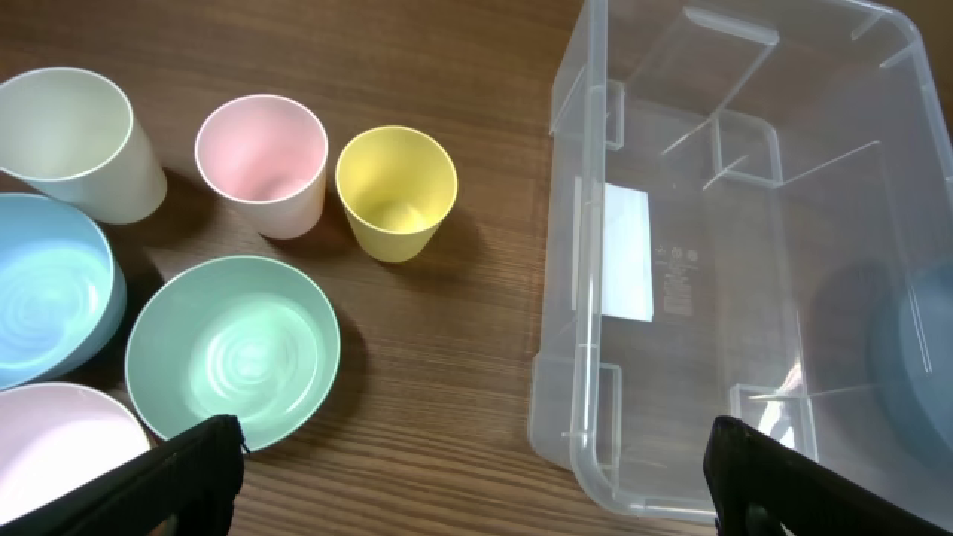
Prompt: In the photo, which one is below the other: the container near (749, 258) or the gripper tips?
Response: The gripper tips

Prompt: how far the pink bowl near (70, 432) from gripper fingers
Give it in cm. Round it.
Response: 32

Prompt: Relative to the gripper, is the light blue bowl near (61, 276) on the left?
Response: Yep

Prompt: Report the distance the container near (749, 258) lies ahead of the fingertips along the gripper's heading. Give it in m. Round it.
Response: 0.33

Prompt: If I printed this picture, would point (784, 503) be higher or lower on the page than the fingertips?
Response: Lower

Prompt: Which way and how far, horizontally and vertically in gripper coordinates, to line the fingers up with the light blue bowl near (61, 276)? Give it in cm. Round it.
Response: left 28, then down 7

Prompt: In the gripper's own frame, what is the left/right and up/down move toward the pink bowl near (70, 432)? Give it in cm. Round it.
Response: left 25, then down 14

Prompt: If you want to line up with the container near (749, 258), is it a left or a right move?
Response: right

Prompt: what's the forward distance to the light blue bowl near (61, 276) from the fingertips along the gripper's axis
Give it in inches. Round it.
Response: 8

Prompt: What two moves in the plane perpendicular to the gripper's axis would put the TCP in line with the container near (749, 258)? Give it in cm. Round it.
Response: right 25, then down 11

